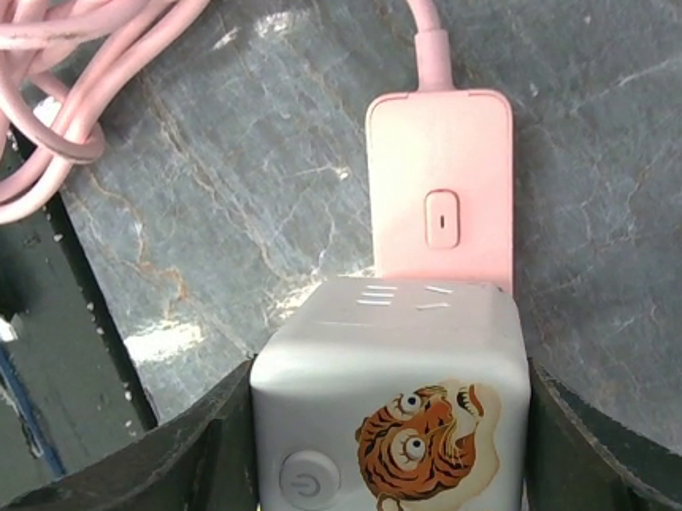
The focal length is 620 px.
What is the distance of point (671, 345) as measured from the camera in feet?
0.674

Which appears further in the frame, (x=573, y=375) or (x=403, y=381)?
(x=573, y=375)

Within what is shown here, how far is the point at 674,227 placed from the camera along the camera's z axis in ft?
0.644

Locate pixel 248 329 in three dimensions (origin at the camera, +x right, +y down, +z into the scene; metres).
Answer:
(-0.038, 0.031, 0.261)

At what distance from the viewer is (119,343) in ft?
0.940

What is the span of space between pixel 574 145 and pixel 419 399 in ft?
0.401

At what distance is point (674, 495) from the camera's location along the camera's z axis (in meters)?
0.070

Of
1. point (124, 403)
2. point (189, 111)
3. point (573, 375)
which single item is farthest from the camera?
point (124, 403)

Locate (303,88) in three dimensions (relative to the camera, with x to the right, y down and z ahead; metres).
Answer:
(-0.013, -0.059, 0.228)

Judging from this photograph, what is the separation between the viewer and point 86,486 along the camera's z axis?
0.083 m

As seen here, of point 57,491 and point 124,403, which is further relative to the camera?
point 124,403

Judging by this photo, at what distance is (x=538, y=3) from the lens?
19.5 cm

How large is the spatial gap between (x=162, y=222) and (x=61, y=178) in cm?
4.2

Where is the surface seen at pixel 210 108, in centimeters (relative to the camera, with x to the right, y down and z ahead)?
(-4.8, -5.5, 24.2)

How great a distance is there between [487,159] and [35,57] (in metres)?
0.156

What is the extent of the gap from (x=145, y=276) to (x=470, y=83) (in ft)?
0.512

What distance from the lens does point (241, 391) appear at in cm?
12.7

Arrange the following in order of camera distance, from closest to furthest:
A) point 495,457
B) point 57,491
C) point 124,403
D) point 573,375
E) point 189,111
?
point 57,491 → point 495,457 → point 573,375 → point 189,111 → point 124,403

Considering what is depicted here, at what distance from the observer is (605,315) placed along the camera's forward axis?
0.692 feet

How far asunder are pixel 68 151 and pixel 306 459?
0.519 feet

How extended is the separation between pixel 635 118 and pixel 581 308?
2.63 inches

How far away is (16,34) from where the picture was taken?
0.193 metres
